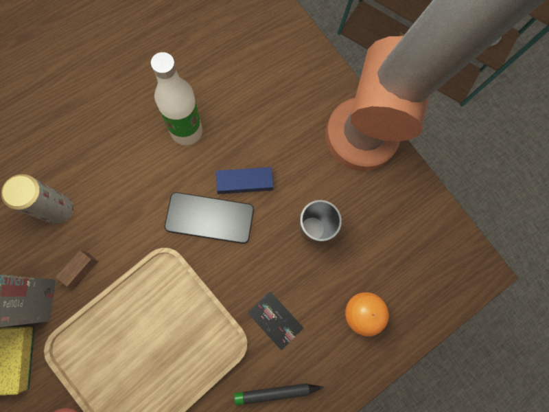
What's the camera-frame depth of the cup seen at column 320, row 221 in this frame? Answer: 757mm
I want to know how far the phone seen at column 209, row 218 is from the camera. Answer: 740mm
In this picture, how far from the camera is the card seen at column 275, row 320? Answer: 718mm
